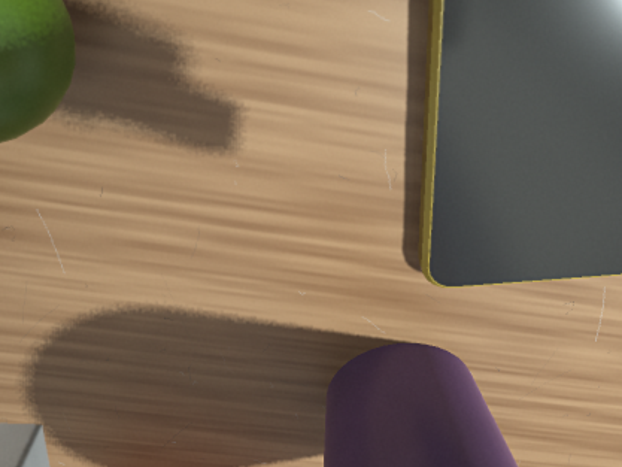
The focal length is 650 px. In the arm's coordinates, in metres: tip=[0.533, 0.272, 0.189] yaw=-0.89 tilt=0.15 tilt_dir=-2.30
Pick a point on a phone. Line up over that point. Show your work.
Phone: at (569, 58)
Where the gripper would land: (307, 173)
Gap right in the image ≈ 0.060 m
Gap up in the image ≈ 0.036 m
Image right, in the arm's axes = (cos(yaw), sin(yaw)) = (cos(-0.89), sin(-0.89)) = (0.629, -0.777)
Image up, in the arm's axes = (-sin(yaw), cos(yaw)) = (0.777, 0.629)
Move = gap right · image right + gap up · image up = 0.060 · (0.629, -0.777) + 0.036 · (0.777, 0.629) = (0.066, -0.024) m
New position = tip + move = (0.533, 0.272) + (0.066, -0.024) = (0.599, 0.248) m
Length of the move = √(0.066² + (-0.024)²) = 0.070 m
Already lined up (within 0.02 m)? 0.070 ≥ 0.02, so no
